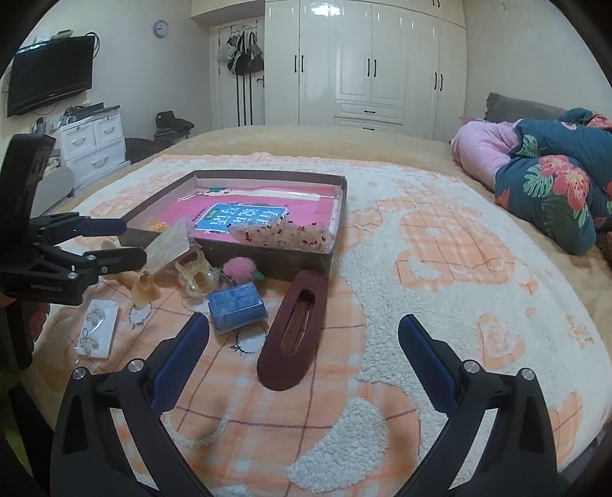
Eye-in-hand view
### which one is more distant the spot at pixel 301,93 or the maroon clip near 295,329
My answer is the spot at pixel 301,93.

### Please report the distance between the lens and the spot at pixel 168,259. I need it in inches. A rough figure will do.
Close to 8 in.

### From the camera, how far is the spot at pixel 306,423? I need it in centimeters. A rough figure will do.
Roughly 11 cm.

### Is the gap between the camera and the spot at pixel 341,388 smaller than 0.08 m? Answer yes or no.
no

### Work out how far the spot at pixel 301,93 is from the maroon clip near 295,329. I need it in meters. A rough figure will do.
I'd say 2.72 m.

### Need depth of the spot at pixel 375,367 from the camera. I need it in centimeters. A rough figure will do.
Looks like 15 cm.

